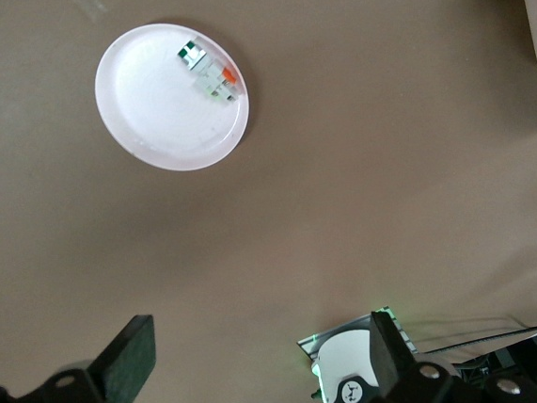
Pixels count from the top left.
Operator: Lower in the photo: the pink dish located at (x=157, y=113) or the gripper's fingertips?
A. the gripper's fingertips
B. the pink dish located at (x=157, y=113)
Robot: A
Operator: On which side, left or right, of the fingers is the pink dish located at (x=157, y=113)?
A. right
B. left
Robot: B
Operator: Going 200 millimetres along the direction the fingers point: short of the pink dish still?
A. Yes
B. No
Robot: A
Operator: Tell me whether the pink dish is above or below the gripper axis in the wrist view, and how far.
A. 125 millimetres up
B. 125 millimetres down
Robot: A
